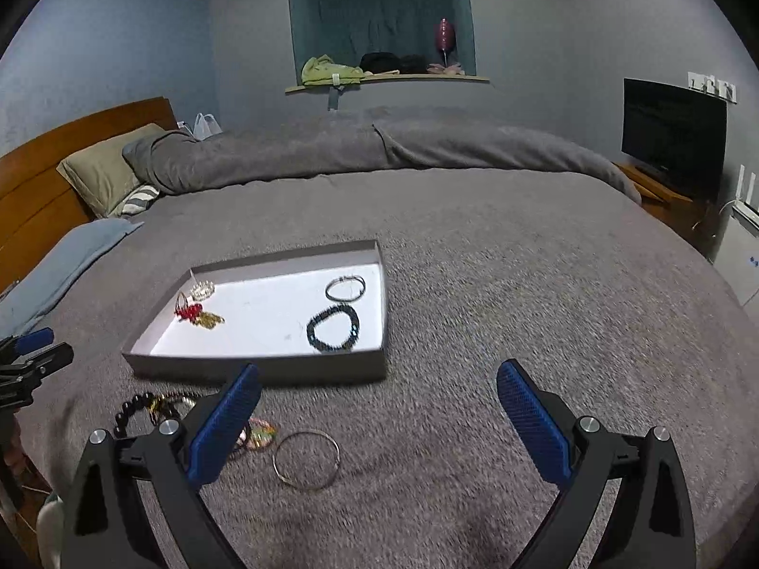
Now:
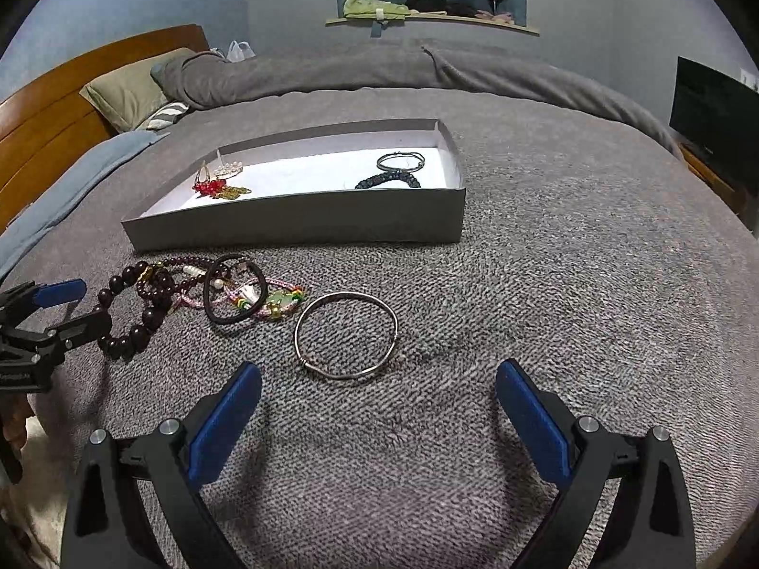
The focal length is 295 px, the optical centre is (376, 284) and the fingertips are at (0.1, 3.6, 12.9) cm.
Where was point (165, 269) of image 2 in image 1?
[168, 401]
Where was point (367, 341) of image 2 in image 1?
[320, 463]
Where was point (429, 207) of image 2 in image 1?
[357, 363]
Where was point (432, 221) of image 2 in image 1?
[362, 370]
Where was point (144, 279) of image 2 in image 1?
[154, 410]
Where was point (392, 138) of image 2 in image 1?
[340, 259]
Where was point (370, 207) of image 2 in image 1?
[315, 364]
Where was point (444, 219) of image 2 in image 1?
[371, 368]
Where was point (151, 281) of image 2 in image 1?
[159, 411]
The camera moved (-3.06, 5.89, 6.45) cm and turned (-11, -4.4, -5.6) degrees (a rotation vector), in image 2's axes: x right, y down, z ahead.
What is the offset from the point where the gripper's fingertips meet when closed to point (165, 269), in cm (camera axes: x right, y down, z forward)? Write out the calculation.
In image 1: (168, 401)
Lens distortion: too large to triangulate
Depth ≈ 17.3 cm
Right of the camera ≈ -15.3 cm
Down from the camera ≈ -1.1 cm
Offset = (right, down, depth) - fingertips = (-15.3, -1.1, 17.3) - (0.1, 3.6, 12.9) = (-15.4, -4.7, 4.4) cm
Between the fingers? no
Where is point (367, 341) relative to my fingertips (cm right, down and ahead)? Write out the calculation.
In image 1: (320, 463)
Lens distortion: too large to triangulate
Depth ≈ 13.4 cm
Right of the camera = (x - centre x) · depth / focal length = (367 - 376) · 13.4 / 295 = -0.4 cm
Down from the camera = (y - centre y) · depth / focal length = (341 - 284) · 13.4 / 295 = 2.6 cm
Offset = (right, down, depth) - fingertips = (-0.4, 2.6, 13.4) - (0.1, 3.6, 12.9) = (-0.5, -1.0, 0.5) cm
Between the fingers? maybe
